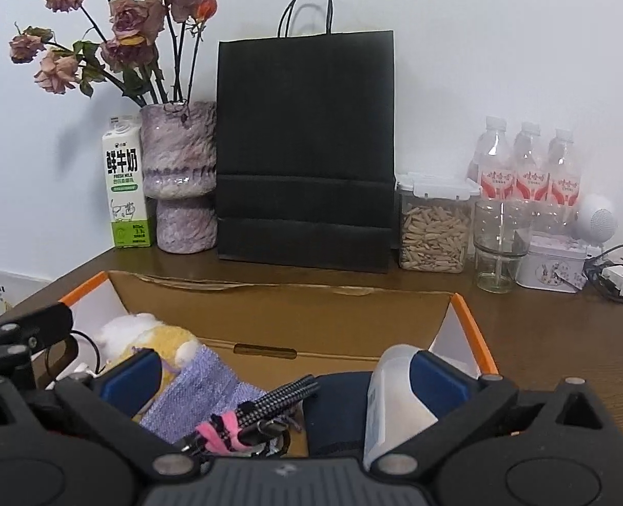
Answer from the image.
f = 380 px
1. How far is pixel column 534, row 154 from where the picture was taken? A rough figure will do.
approx. 500 mm
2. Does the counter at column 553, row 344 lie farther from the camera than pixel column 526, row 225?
no
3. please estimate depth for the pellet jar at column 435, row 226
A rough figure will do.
approx. 493 mm
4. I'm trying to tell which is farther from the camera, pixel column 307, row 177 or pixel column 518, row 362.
pixel column 307, row 177
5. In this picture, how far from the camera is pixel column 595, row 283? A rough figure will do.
approx. 462 mm
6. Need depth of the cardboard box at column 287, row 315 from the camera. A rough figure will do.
approx. 324 mm
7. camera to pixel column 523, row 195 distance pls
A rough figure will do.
approx. 503 mm
